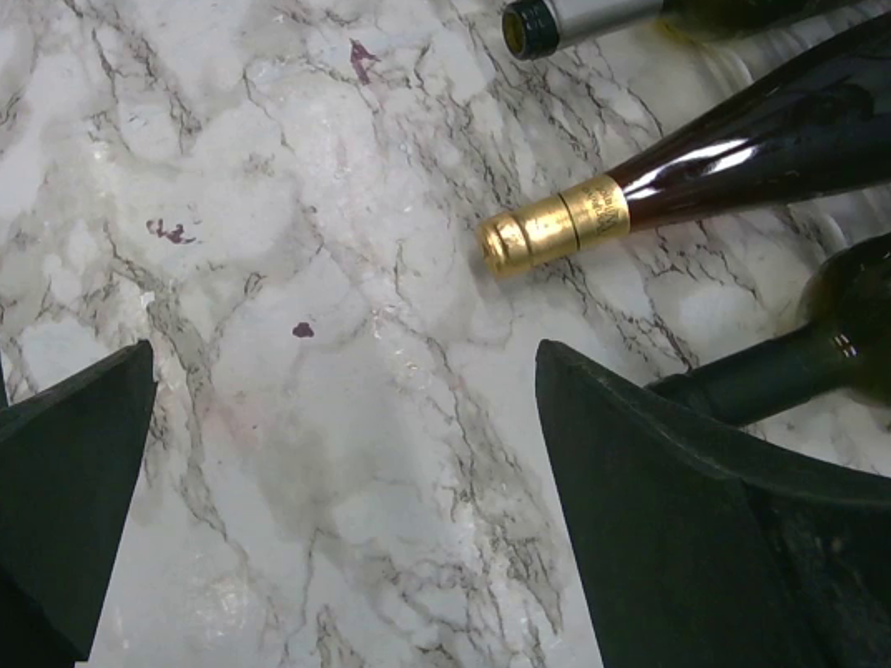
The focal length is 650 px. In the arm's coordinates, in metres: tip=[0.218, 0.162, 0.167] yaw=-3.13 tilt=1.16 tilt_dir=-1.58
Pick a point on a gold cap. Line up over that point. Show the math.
Gold cap: pixel (559, 225)
Where the gripper would land: (345, 416)
Error right in the image ≈ 0.094 m
Error up in the image ≈ 0.078 m
Image right, in the arm's axes = (cos(yaw), sin(yaw)) = (cos(-3.13), sin(-3.13)) = (-1.000, -0.012)
Image up, in the arm's axes = (-sin(yaw), cos(yaw)) = (0.012, -1.000)
Move = error right × image right + error up × image up = 0.094 × (-1.000, -0.012) + 0.078 × (0.012, -1.000) = (-0.093, -0.079) m
New position = tip + move = (0.218, 0.162) + (-0.093, -0.079) = (0.125, 0.083) m
Length of the move = √((-0.093)² + (-0.079)²) = 0.122 m
Lined up already (within 0.02 m)? 0.122 ≥ 0.02, so no
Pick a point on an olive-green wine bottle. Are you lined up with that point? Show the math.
Olive-green wine bottle: pixel (845, 344)
Where the gripper would land: (345, 416)
Error right in the image ≈ 0.195 m
Error up in the image ≈ 0.019 m
Image right, in the arm's axes = (cos(yaw), sin(yaw)) = (cos(-3.13), sin(-3.13)) = (-1.000, -0.012)
Image up, in the arm's axes = (-sin(yaw), cos(yaw)) = (0.012, -1.000)
Move = error right × image right + error up × image up = 0.195 × (-1.000, -0.012) + 0.019 × (0.012, -1.000) = (-0.195, -0.021) m
New position = tip + move = (0.218, 0.162) + (-0.195, -0.021) = (0.023, 0.141) m
Length of the move = √((-0.195)² + (-0.021)²) = 0.196 m
Lined up (within 0.02 m)? 0.196 ≥ 0.02, so no
